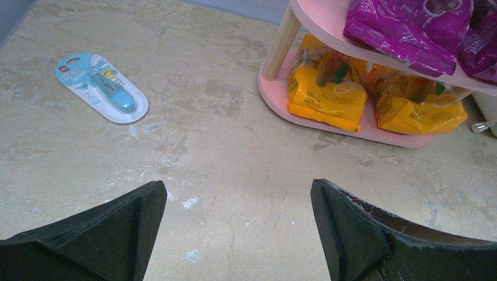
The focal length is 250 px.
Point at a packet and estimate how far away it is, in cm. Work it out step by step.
Pixel: (326, 99)
Opposite edges: (291, 71), (366, 93)
Apparent size = sqrt((366 - 291)^2 + (93 - 71)^2) = 78 px
Actual size: about 13.4 cm
Depth = focal length * actual size / apparent size = 250 * 13.4 / 78 = 42.9 cm
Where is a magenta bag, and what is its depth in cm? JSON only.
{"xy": [415, 29], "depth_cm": 28.0}
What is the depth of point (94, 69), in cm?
41.5
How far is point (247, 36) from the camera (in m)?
0.561
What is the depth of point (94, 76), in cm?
39.2
